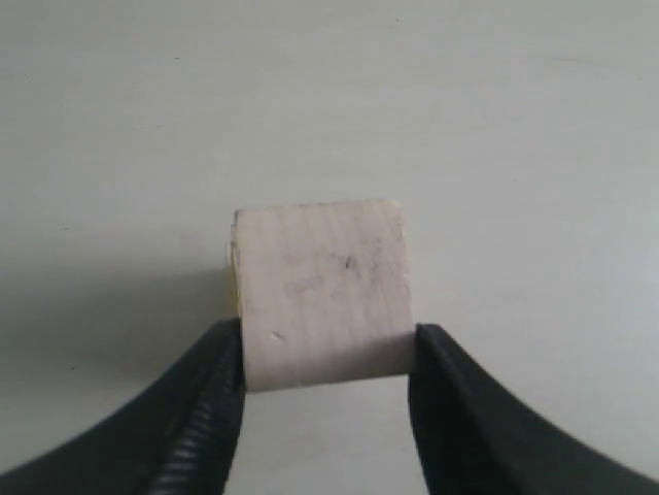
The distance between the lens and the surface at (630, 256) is 40.8 cm.
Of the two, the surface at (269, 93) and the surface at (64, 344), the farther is the surface at (269, 93).
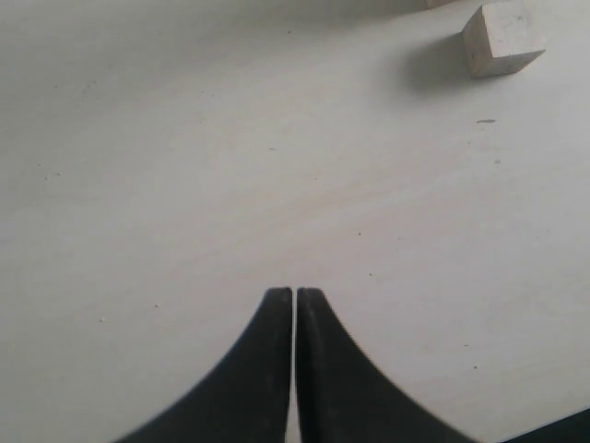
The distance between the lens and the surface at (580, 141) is 34.5 cm.
